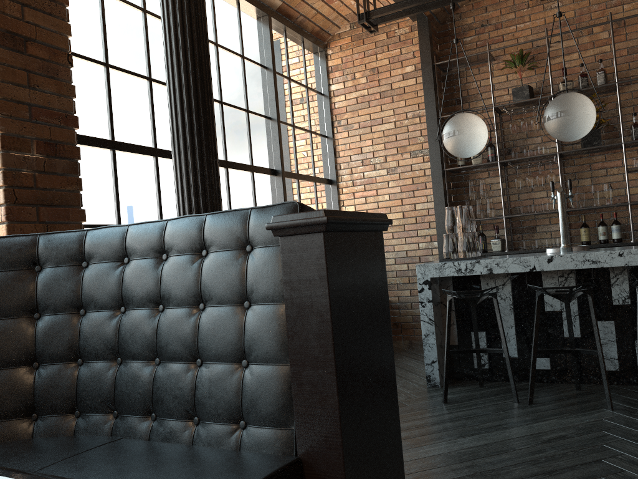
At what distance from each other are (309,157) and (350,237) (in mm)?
4606

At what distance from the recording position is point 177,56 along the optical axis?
2400 mm

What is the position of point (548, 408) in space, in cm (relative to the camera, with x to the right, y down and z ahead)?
(137, 101, 330)

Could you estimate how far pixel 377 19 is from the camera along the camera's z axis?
4634mm

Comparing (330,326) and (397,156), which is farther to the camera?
(397,156)

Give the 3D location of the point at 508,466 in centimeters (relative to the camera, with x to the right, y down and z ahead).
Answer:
(87, 103, 252)

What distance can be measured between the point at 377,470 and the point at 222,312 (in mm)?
660

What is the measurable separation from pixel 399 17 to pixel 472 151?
52.3 inches

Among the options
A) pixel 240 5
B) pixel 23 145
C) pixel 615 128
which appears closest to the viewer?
pixel 23 145

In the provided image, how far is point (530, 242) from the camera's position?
5622mm

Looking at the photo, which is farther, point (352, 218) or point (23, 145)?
point (23, 145)

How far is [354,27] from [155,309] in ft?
17.5

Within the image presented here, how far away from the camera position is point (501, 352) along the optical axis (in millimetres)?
3648

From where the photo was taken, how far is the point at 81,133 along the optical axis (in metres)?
3.45

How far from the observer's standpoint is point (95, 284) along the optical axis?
197 centimetres

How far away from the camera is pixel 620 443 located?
2.67 m

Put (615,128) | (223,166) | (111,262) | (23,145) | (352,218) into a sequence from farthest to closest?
(615,128), (223,166), (23,145), (111,262), (352,218)

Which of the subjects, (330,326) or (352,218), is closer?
(330,326)

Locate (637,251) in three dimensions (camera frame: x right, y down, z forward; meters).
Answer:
(1.96, 0.07, 3.41)

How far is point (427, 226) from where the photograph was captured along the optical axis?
19.7 ft

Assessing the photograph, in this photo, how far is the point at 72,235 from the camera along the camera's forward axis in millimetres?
2046

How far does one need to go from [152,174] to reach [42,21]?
1.22 meters

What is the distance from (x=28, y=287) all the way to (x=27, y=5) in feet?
5.90
